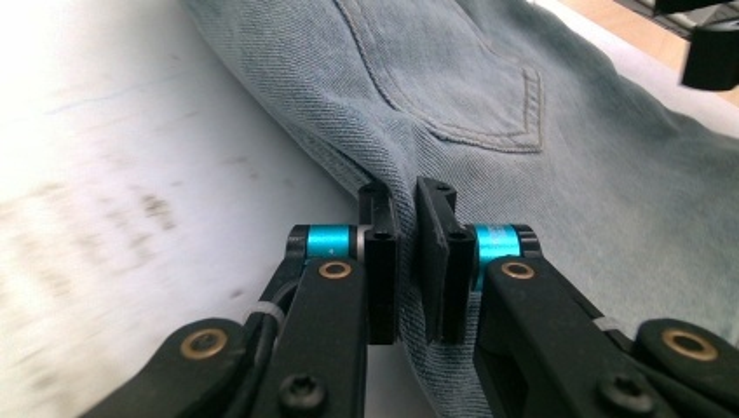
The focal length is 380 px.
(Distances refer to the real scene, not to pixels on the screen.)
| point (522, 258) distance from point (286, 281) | 49mm |
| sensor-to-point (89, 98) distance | 150mm |
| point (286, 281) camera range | 78mm |
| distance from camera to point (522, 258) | 77mm |
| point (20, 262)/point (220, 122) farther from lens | point (220, 122) |
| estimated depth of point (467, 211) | 137mm |
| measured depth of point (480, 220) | 138mm |
